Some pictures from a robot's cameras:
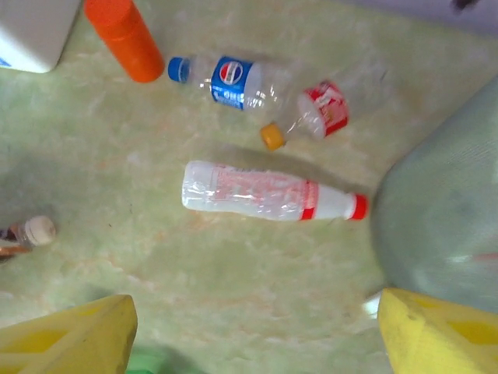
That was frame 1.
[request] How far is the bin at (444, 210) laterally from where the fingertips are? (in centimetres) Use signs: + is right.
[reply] 13.6
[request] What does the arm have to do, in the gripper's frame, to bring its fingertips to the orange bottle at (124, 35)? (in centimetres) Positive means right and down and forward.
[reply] (-13.9, -8.5, 29.6)
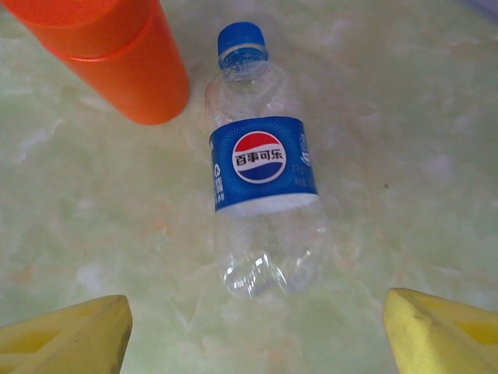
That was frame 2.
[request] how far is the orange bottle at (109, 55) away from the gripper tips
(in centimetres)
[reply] 11.1
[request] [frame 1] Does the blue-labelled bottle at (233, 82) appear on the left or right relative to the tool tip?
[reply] left
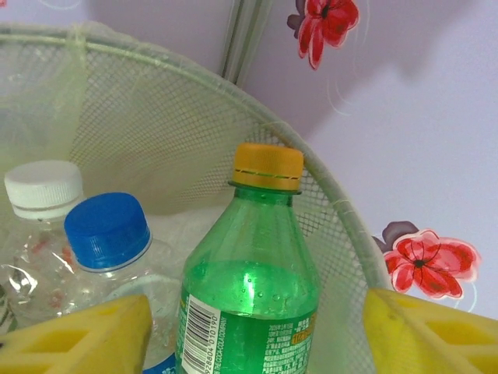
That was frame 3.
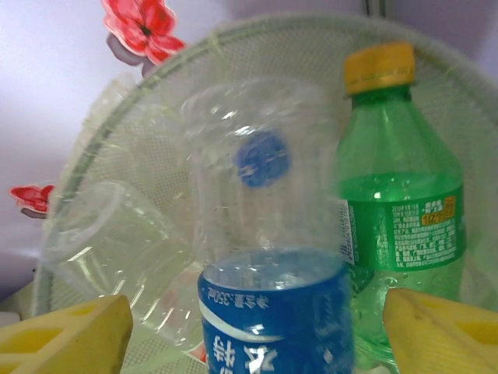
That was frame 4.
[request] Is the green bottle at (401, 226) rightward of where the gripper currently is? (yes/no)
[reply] Yes.
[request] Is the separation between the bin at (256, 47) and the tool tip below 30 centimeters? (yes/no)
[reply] Yes.
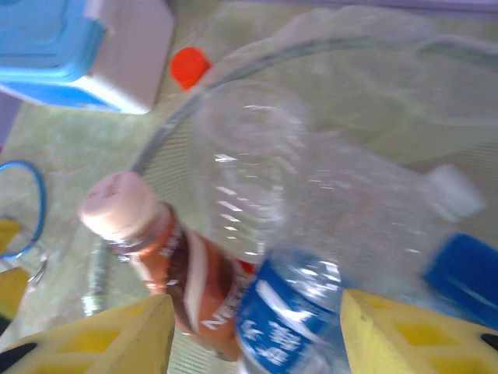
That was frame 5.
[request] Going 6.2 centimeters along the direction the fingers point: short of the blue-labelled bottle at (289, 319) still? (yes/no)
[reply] No.
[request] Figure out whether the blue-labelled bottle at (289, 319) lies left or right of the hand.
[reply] right
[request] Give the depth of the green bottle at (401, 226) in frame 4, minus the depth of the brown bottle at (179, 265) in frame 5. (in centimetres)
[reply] -3.4
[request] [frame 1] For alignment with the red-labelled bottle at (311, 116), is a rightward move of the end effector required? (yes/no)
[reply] Yes.
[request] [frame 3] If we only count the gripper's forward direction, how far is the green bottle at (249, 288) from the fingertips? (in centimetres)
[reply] 1.9
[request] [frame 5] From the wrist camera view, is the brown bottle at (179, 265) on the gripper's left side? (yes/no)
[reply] Yes.
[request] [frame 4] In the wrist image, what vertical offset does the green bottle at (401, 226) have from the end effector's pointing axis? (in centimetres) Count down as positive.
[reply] -0.4
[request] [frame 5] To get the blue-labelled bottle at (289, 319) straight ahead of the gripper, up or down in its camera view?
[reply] down
